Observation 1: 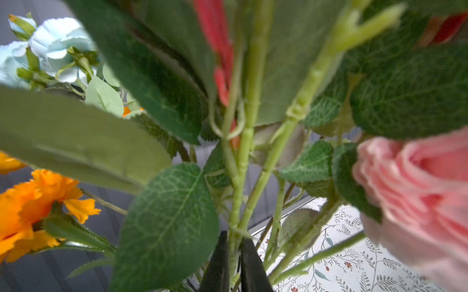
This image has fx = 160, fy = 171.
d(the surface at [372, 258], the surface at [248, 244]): 46.9 centimeters
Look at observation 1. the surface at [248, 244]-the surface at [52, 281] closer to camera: the surface at [248, 244]
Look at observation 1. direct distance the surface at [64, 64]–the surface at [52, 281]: 38.1 centimeters
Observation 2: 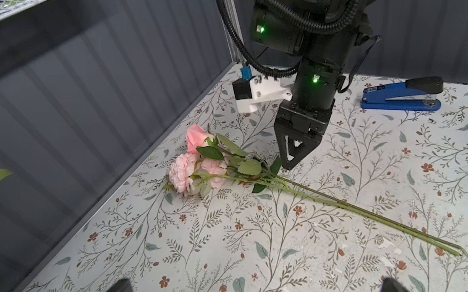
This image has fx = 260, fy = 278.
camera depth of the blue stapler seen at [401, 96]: 51.4 centimeters
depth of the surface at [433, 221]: 36.6 centimeters
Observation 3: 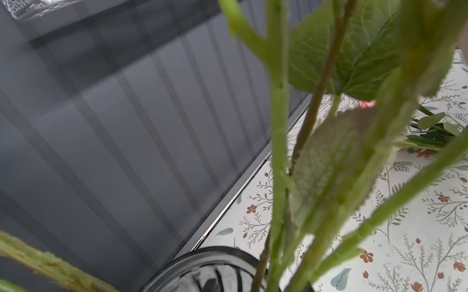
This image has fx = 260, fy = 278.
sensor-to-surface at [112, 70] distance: 33.5 centimeters
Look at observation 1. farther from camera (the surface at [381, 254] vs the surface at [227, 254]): the surface at [381, 254]
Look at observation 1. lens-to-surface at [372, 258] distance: 37.4 centimeters
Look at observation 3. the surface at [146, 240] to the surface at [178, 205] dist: 7.0 centimeters
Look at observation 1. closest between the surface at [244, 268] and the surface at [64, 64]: the surface at [244, 268]
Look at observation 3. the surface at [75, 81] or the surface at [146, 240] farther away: the surface at [146, 240]
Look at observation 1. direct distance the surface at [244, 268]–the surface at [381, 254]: 49.3 centimeters
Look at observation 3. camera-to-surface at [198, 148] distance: 46.0 centimeters
